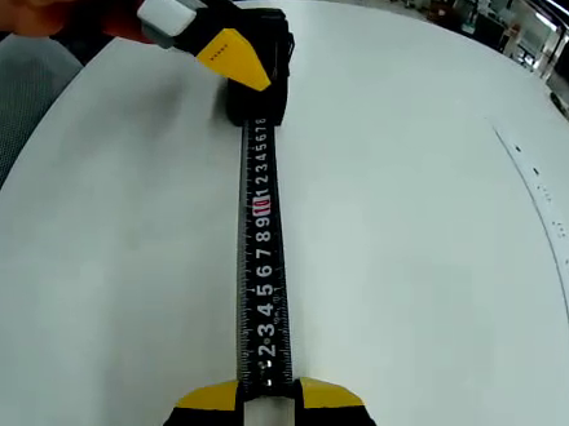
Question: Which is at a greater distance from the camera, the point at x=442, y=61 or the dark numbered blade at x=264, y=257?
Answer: The point at x=442, y=61.

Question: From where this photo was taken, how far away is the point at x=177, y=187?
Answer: Approx. 0.178 m.

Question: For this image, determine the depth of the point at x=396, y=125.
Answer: Approx. 0.222 m.

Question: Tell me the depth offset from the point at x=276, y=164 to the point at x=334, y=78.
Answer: Approx. 0.087 m.

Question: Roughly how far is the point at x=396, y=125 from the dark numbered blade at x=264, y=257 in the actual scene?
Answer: Approx. 0.173 m.

